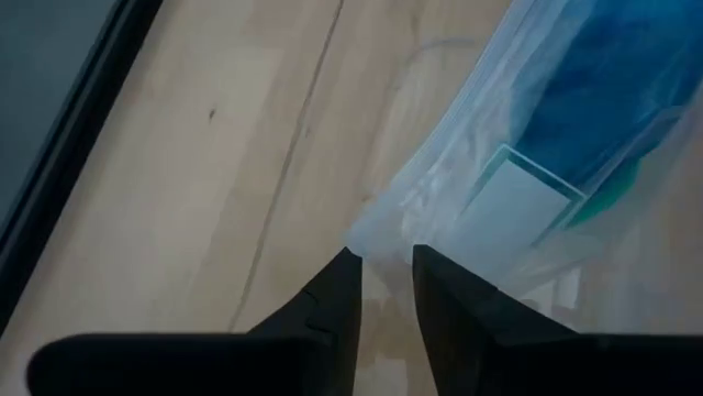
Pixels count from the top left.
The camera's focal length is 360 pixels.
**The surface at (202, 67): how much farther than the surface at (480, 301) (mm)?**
Approx. 196 mm

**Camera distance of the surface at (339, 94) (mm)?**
Approx. 235 mm

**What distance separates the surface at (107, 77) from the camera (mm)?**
Approx. 269 mm

